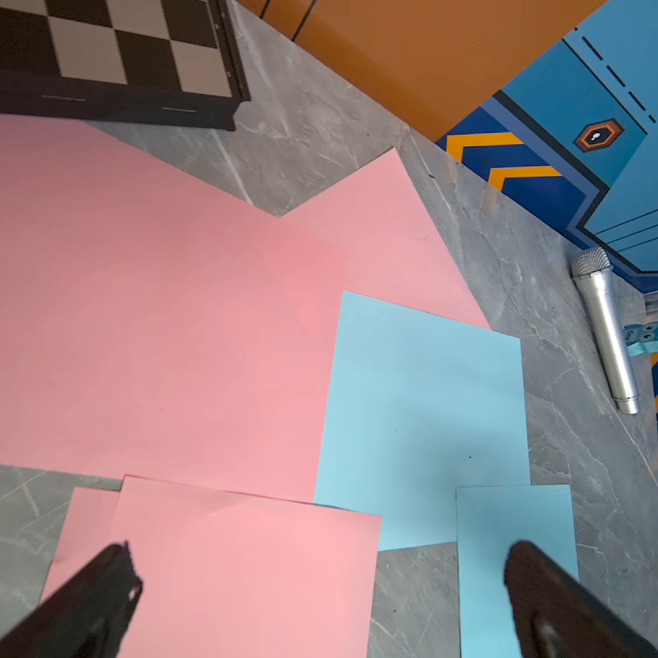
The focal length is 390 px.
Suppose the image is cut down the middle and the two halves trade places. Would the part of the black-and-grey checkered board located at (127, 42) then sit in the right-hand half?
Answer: Yes
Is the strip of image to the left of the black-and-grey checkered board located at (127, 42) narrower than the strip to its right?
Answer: Yes
